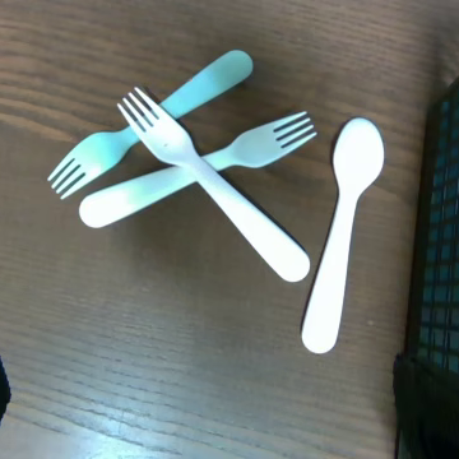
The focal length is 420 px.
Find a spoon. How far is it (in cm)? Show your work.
Position in the image: (361, 148)
Edges: (323, 353), (365, 119)
Span in the image = √((365 − 323)² + (353 − 119)²) = 238 px
Actual span ≈ 15.9 cm
Distance = focal length × actual span ÷ span in the image = 420 × 15.9 ÷ 238 = 28.1 cm
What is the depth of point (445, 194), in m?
0.247
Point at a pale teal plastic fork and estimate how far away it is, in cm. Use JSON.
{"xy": [100, 151], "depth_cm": 26.7}
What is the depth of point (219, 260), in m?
0.268
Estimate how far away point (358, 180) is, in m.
0.277
